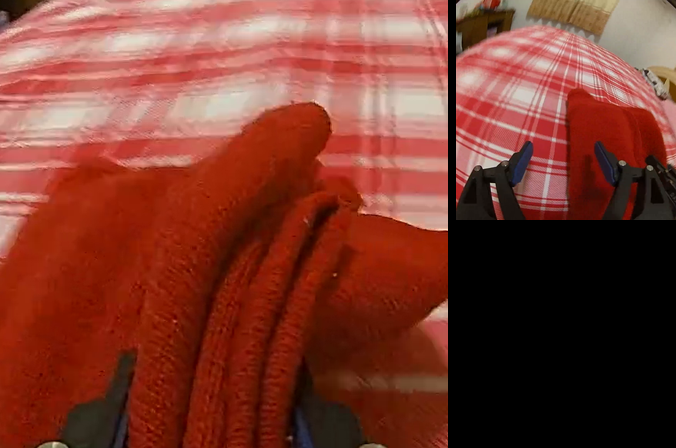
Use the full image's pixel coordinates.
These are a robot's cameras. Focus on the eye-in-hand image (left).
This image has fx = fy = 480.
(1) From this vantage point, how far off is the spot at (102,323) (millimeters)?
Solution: 146
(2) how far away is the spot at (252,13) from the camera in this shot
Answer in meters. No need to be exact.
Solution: 0.56
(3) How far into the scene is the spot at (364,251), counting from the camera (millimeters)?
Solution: 128
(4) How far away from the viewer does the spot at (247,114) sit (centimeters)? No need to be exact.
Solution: 38
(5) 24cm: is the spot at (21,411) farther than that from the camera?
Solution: No.
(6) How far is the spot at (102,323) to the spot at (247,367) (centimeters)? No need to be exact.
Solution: 7
